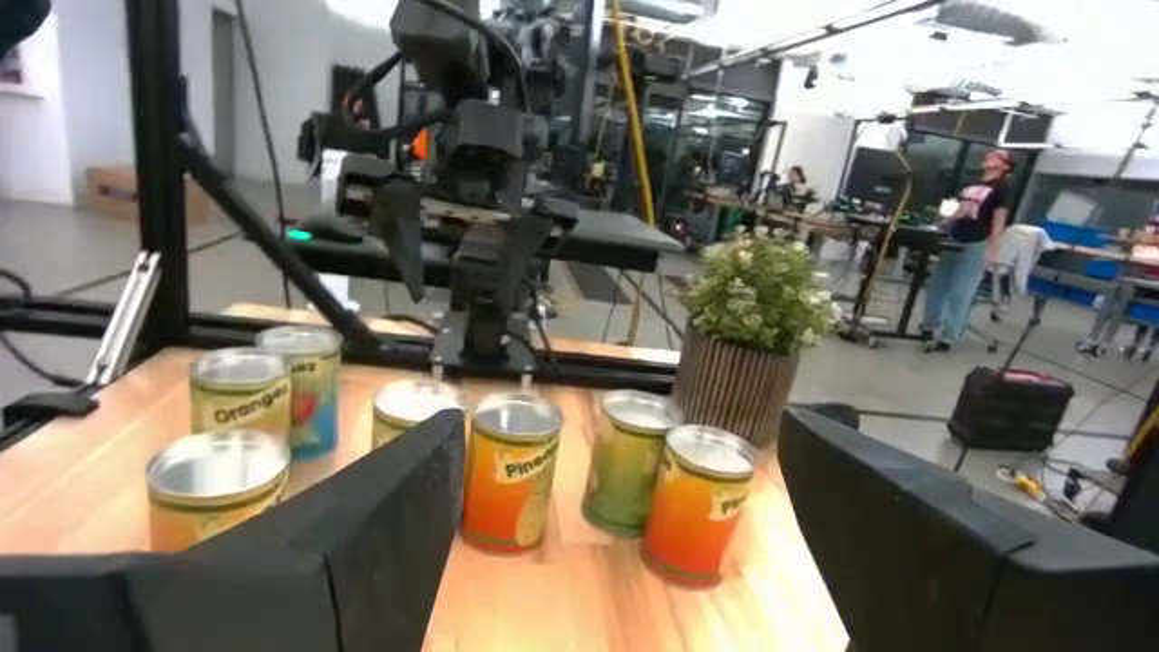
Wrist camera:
Query: Jaw opening for the orange can at 710,459?
Result: 6.0cm
Query: Whats the length of the orange can at 710,459
Result: 11.6cm
